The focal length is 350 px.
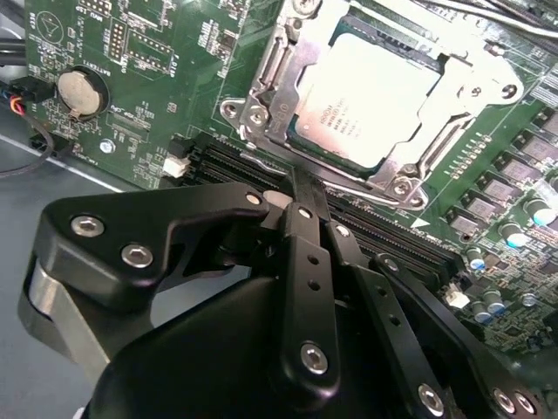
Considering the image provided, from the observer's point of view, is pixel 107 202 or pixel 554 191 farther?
pixel 554 191

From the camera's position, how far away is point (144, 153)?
0.576ft

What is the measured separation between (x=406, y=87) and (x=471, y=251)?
91 mm

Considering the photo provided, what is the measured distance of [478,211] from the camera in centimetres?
15.1

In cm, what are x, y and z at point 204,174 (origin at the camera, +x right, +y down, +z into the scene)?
(-3.5, -1.6, 16.5)

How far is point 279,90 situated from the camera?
13.9 centimetres

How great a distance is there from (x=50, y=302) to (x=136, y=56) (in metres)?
0.115

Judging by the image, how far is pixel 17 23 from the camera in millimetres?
165

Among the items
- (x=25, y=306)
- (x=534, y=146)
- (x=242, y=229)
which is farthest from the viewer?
(x=534, y=146)

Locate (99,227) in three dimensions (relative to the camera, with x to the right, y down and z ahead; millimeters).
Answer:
(-38, 4, 74)

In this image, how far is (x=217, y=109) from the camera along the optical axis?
156 millimetres

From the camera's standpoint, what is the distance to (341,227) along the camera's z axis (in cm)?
13.1

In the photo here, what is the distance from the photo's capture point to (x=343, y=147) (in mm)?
146

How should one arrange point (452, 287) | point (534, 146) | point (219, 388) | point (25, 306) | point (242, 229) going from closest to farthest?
point (219, 388), point (25, 306), point (242, 229), point (534, 146), point (452, 287)

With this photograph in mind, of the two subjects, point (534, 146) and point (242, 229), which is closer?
point (242, 229)

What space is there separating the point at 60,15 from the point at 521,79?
188mm

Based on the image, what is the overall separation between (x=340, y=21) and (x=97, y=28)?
0.336 feet

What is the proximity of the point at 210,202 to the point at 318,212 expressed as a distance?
0.048m

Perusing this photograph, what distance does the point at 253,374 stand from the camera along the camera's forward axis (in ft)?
0.211

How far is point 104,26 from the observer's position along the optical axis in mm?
145

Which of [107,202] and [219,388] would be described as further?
[107,202]

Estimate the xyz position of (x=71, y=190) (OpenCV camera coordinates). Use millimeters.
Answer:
(-103, -8, 171)

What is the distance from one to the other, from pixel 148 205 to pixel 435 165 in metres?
0.116
